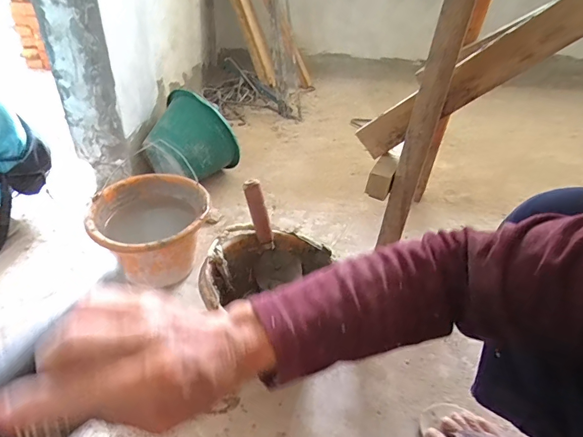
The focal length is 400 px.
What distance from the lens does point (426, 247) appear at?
1.187 feet

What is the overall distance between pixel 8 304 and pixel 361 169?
3.349ft

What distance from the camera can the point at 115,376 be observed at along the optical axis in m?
0.21

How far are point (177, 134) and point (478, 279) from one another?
0.88 m

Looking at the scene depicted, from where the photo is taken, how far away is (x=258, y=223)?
0.72 meters

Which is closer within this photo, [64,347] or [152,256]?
[64,347]

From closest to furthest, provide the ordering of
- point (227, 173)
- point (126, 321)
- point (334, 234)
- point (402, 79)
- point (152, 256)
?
point (126, 321)
point (152, 256)
point (334, 234)
point (227, 173)
point (402, 79)

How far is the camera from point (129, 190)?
87.0cm

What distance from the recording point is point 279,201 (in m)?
1.15

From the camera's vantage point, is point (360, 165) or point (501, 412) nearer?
point (501, 412)

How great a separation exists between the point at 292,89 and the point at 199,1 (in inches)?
18.44

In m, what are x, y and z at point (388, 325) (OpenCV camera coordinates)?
(0.083, 0.093, 0.353)

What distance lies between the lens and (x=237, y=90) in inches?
62.64

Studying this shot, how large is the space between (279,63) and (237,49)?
0.31 metres

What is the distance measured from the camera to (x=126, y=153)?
1.01m

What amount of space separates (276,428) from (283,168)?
81.3cm

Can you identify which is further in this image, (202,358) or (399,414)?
(399,414)

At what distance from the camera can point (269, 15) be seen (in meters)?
1.49

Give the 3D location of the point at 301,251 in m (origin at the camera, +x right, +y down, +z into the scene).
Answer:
(0.019, 0.064, 0.773)

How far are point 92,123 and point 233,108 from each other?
2.153 feet

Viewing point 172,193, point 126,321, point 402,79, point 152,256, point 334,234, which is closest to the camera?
point 126,321

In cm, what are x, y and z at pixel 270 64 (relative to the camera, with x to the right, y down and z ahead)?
(-8.5, -62.5, 163.6)

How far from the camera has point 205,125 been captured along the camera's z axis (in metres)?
1.06
